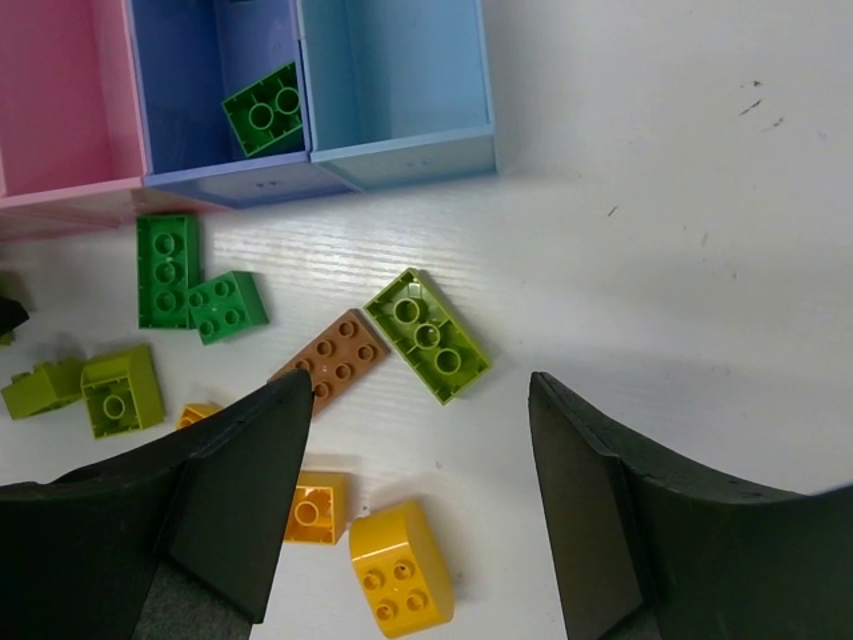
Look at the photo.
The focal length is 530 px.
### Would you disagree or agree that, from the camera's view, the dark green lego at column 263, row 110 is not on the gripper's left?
Disagree

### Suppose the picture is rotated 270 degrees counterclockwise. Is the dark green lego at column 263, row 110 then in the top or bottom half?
Top

